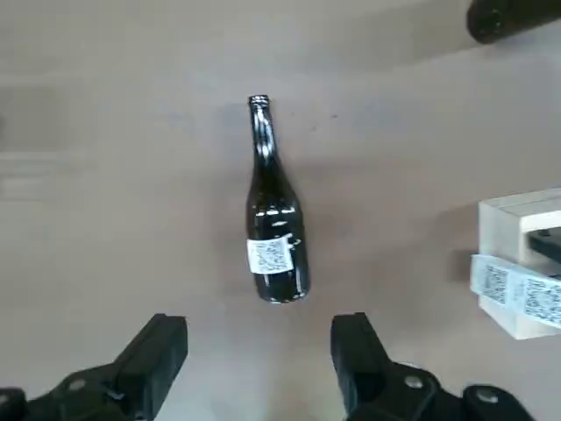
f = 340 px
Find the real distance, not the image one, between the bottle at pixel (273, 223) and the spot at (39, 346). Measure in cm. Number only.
48.5
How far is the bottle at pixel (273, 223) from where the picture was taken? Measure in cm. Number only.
47.2
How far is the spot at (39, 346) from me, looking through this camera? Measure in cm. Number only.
59.1
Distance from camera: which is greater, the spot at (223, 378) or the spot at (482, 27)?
spot at (223, 378)
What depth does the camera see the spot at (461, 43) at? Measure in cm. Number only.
48.5
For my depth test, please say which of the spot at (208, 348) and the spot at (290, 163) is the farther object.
spot at (208, 348)
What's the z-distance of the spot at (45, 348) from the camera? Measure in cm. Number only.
59.3
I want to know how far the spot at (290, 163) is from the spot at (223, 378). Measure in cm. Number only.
41.4
